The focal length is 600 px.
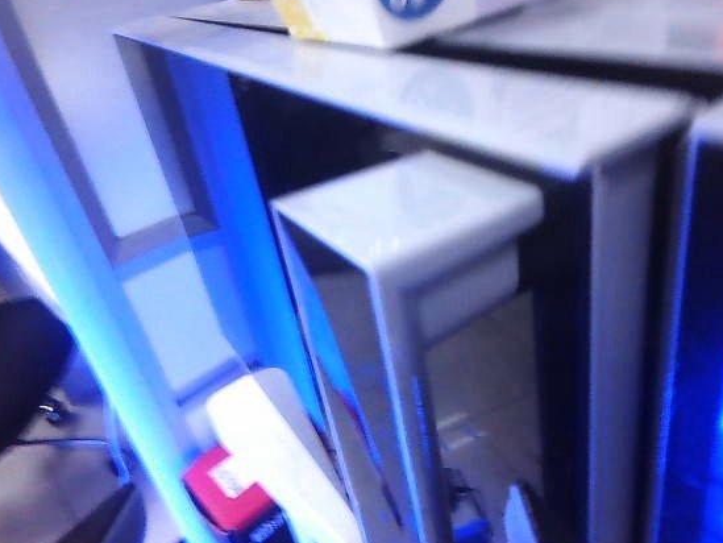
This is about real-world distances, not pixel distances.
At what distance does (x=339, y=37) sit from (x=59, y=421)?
1.578m

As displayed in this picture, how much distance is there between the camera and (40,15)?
0.465 m

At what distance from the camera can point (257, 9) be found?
312 mm

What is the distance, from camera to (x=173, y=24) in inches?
12.97

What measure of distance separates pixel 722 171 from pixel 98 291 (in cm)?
49.7

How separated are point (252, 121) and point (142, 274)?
357 mm

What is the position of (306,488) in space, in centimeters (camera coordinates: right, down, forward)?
(-3.4, 13.2, 37.1)

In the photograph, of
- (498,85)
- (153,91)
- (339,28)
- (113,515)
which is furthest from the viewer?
(153,91)

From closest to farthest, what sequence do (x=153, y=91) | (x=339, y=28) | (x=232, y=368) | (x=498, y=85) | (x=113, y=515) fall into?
(x=113, y=515)
(x=498, y=85)
(x=339, y=28)
(x=153, y=91)
(x=232, y=368)

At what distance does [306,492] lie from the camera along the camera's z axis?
1.213ft

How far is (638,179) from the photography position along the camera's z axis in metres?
0.099

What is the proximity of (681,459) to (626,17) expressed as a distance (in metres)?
0.114

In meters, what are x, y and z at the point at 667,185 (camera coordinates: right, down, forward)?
(0.053, -0.015, 0.102)

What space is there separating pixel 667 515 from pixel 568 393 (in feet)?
0.147

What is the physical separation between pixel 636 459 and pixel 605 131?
0.264 ft

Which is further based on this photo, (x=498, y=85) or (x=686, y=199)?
(x=498, y=85)

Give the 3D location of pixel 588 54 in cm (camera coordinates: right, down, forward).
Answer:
(5.3, -5.0, 13.7)

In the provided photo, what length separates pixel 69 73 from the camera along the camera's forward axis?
1.605 ft

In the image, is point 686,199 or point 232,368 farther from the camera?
point 232,368

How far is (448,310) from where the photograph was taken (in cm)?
10.0

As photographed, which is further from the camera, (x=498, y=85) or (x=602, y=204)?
(x=498, y=85)

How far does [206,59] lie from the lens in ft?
0.708

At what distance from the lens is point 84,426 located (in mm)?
1483
